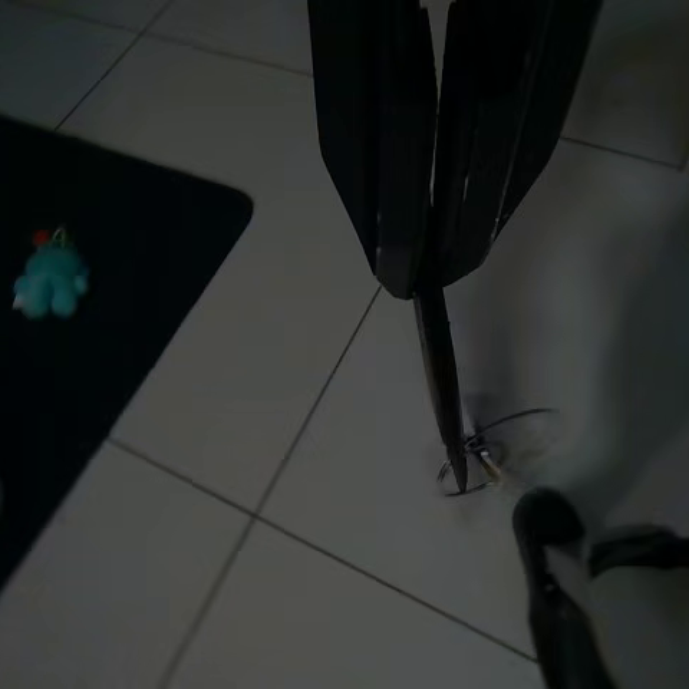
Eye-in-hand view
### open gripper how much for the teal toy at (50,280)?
9.2 centimetres.

